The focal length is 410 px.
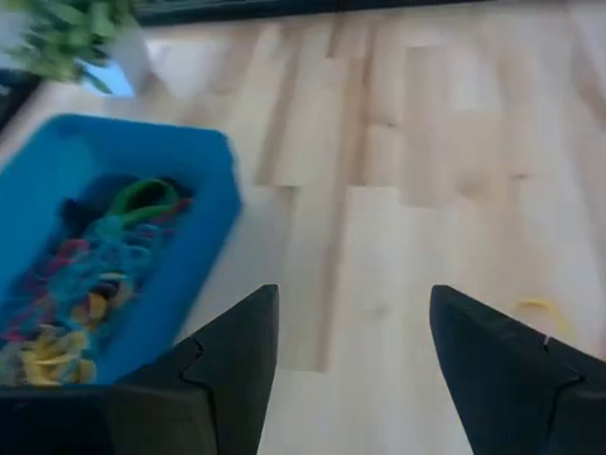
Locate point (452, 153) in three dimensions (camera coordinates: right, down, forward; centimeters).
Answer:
(12.9, -6.3, 34.6)

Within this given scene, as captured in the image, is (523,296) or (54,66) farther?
(54,66)

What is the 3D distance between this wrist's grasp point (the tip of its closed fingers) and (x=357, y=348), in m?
0.17

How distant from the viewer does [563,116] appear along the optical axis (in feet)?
1.14

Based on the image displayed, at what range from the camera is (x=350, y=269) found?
0.30m

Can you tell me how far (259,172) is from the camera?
0.37 meters

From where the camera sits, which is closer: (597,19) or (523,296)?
(523,296)

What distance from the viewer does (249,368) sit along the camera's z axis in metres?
0.07

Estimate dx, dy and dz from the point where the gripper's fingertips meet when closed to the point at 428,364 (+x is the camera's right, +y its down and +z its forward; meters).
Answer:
(0.065, 0.066, 0.144)

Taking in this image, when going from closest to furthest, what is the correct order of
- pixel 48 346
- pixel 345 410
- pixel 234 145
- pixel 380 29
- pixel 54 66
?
pixel 345 410 → pixel 48 346 → pixel 234 145 → pixel 54 66 → pixel 380 29

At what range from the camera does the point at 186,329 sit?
0.976 feet

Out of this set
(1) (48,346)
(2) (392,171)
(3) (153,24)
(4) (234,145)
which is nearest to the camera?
(1) (48,346)

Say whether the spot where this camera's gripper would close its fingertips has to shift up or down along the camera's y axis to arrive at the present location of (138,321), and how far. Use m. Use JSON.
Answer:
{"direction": "down", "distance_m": 0.035}

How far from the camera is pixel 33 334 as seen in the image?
29.0 cm

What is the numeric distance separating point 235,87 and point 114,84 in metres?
0.12

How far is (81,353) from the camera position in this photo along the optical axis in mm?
267

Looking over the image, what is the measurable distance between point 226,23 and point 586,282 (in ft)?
1.62

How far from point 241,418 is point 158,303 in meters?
0.20

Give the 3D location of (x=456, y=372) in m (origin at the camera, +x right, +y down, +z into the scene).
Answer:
(0.034, 0.032, 0.088)

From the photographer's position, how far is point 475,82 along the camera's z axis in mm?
391

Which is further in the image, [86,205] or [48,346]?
[86,205]

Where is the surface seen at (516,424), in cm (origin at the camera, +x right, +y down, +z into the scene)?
(3.6, 3.3, 6.6)

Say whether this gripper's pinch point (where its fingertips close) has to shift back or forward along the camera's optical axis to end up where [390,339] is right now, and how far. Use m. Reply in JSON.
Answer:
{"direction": "forward", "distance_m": 0.157}

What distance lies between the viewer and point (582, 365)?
0.06 metres

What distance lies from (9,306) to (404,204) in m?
0.33

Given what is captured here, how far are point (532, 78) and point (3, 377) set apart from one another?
495mm

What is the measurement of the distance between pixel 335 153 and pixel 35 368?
0.907 feet
